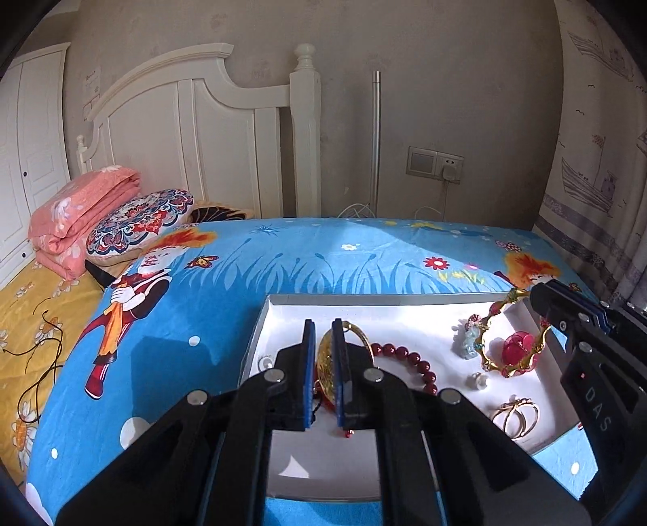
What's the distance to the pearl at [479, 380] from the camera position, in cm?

17

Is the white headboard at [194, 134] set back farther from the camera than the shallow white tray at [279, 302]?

Yep

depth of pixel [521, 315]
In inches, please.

9

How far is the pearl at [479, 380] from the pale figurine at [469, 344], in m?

0.04

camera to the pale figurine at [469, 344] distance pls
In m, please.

0.19

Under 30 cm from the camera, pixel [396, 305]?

Yep

